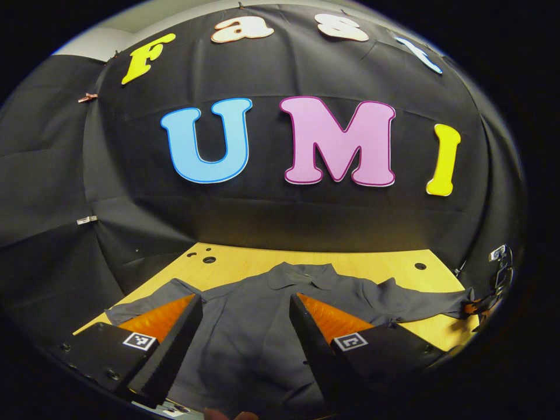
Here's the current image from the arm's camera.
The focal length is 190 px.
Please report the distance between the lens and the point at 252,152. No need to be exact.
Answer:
That's 0.55 m.
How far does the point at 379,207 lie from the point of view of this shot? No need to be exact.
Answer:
The depth is 0.58 m.
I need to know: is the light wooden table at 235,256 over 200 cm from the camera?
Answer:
no
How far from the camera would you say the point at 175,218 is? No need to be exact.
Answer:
I'd say 0.72 m.
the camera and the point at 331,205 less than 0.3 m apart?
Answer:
no
